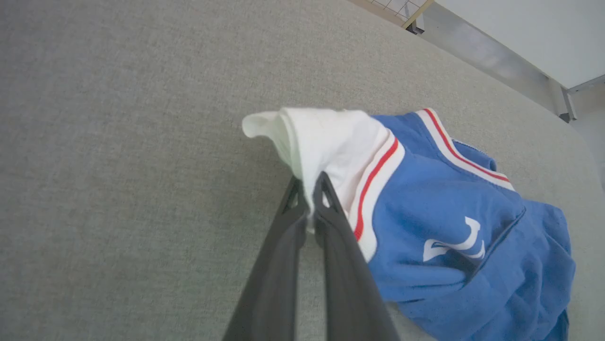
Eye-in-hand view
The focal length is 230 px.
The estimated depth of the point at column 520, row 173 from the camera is 0.317 m.
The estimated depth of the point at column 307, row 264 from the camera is 0.172 m.
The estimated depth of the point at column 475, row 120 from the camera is 0.304 m.
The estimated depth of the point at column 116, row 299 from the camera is 0.133 m.
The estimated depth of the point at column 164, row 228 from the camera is 0.149 m.
